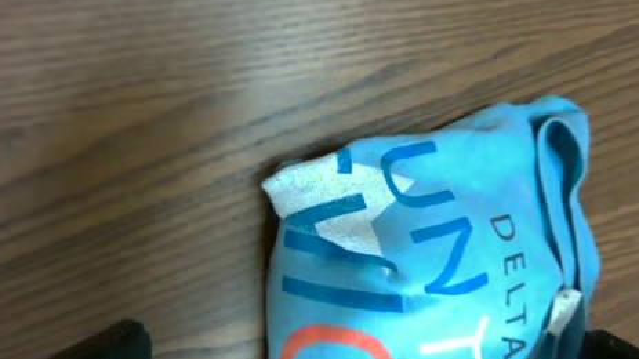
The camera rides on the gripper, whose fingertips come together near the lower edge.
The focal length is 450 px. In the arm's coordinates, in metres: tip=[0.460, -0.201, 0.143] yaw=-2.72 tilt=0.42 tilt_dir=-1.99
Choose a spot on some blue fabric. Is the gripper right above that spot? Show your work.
Blue fabric: at (436, 267)
Spot straight below the gripper: (284, 220)
Offset right in the picture ≈ 0.059 m
Offset up in the picture ≈ -0.017 m
Picture right, in the arm's axes = (cos(yaw), sin(yaw)) = (cos(-2.72), sin(-2.72)) = (-0.912, -0.409)
Picture up, in the arm's axes = (-sin(yaw), cos(yaw)) = (0.409, -0.912)
Move = offset right × picture right + offset up × picture up = 0.059 × (-0.912, -0.409) + (-0.017) × (0.409, -0.912) = (-0.061, -0.009) m
New position = tip + move = (0.460, -0.201) + (-0.061, -0.009) = (0.399, -0.210) m
Length of the move = √((-0.061)² + (-0.009)²) = 0.062 m
Lined up (within 0.02 m)? 0.062 ≥ 0.02, so no
